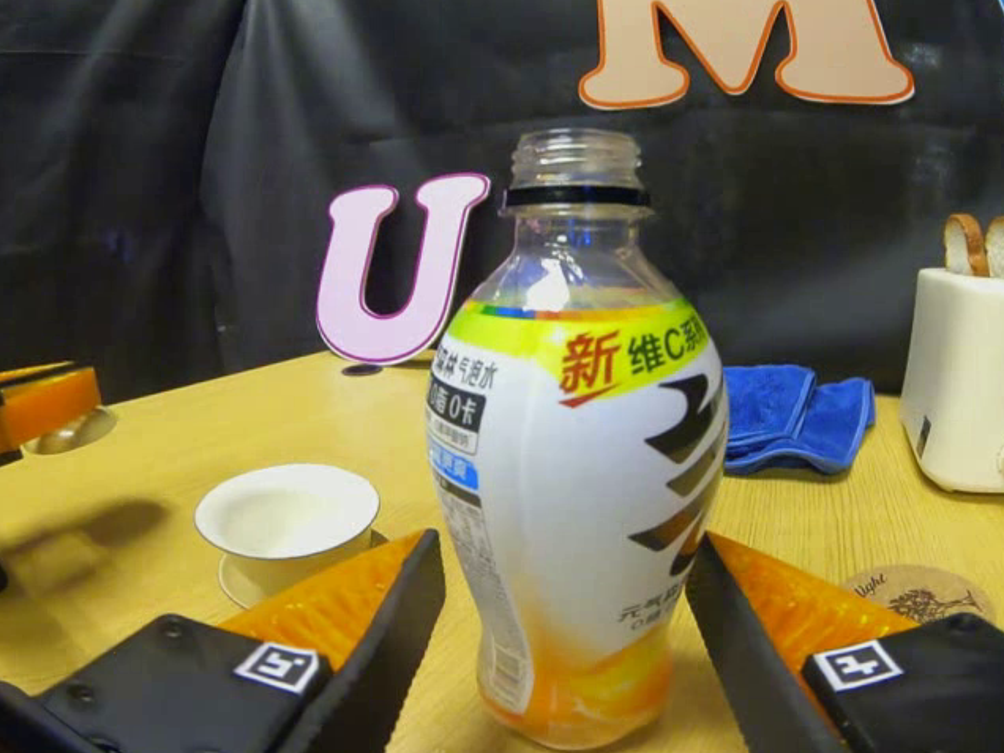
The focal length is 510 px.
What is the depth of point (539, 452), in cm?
8.6
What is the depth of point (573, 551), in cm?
9.0
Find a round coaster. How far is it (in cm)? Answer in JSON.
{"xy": [925, 594], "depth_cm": 18.2}
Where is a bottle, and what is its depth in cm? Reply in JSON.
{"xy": [575, 408], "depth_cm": 8.6}
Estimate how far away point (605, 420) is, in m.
0.09
